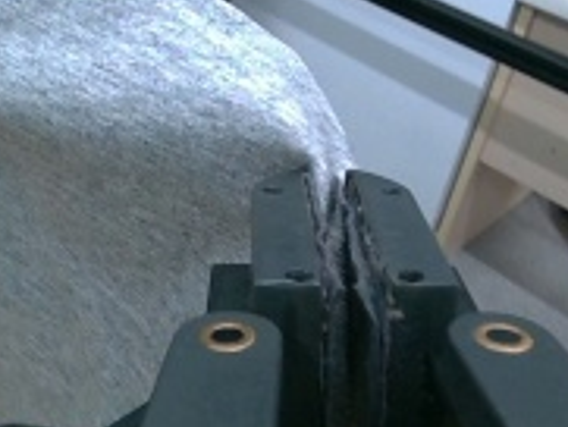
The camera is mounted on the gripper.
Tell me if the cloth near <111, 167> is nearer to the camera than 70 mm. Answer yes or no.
No
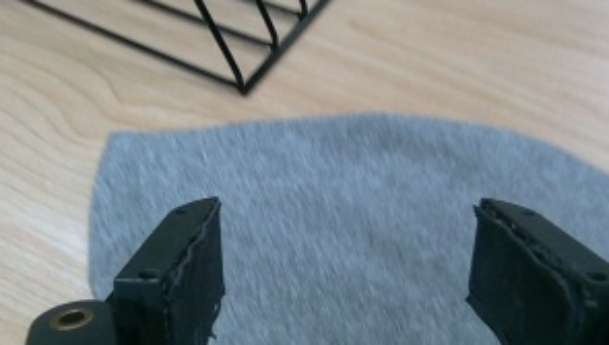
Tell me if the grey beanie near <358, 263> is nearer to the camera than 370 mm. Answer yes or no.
Yes
